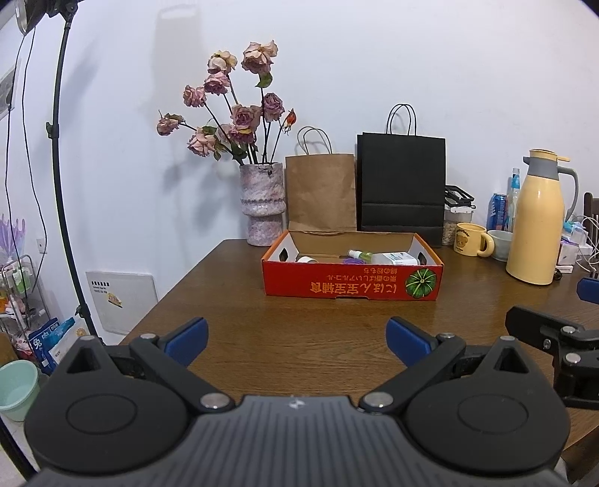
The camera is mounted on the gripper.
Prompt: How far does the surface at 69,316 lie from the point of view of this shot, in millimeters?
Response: 1169 mm.

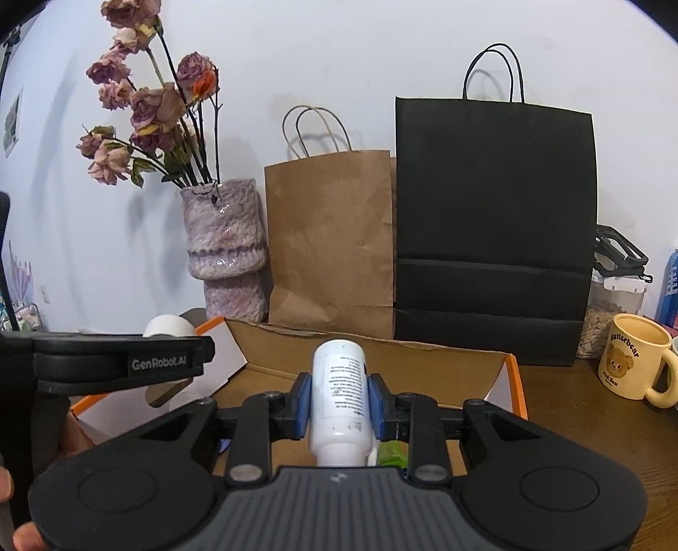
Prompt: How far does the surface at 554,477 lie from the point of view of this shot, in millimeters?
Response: 46 mm.

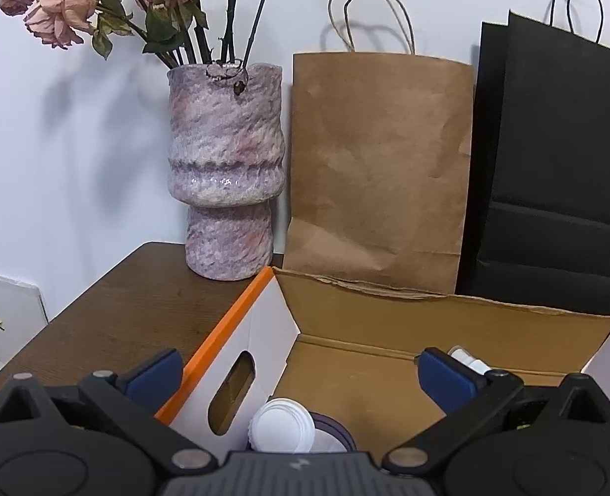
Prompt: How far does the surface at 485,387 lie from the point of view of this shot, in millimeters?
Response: 92 mm.

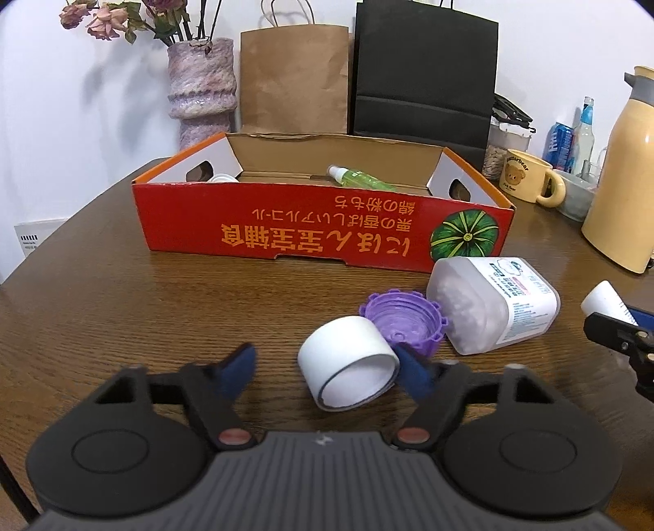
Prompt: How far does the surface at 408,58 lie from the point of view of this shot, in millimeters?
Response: 406 mm.

